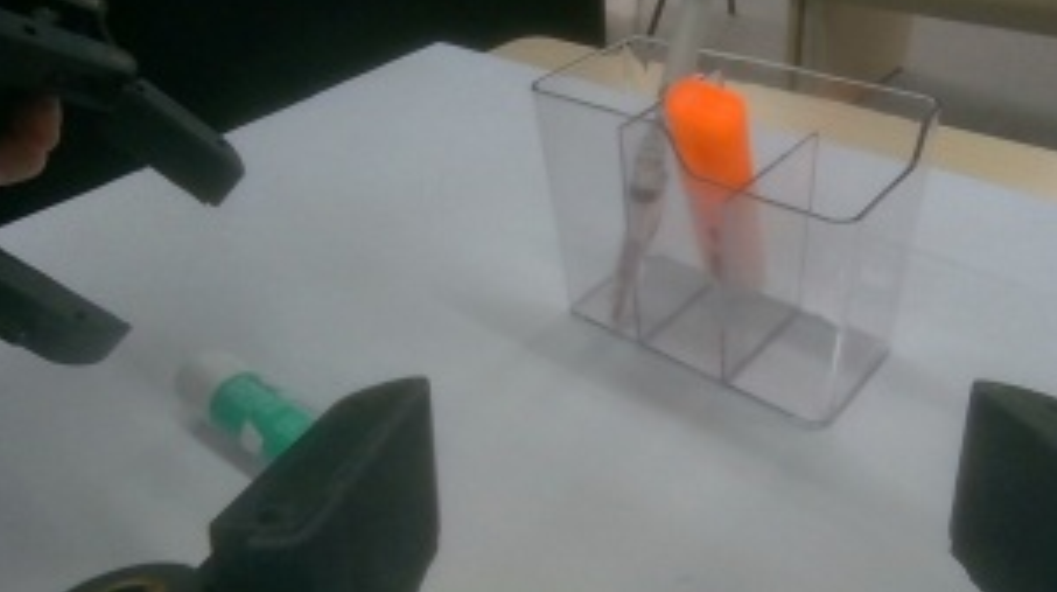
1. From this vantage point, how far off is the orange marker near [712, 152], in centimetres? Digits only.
23.3
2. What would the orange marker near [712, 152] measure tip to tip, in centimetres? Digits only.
6.5
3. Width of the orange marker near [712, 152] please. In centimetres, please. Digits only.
2.2
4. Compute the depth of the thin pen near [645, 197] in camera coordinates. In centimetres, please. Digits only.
26.1
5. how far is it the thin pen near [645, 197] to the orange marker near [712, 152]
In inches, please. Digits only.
1.4
